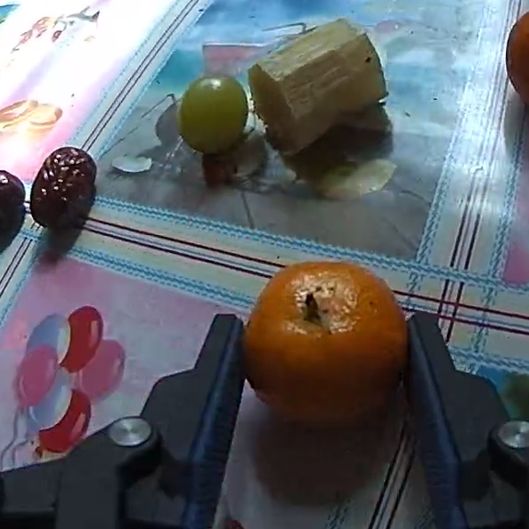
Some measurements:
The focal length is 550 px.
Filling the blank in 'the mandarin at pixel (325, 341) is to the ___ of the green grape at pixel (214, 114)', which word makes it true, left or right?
right
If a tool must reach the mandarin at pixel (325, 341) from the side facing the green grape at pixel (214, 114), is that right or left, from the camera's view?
left
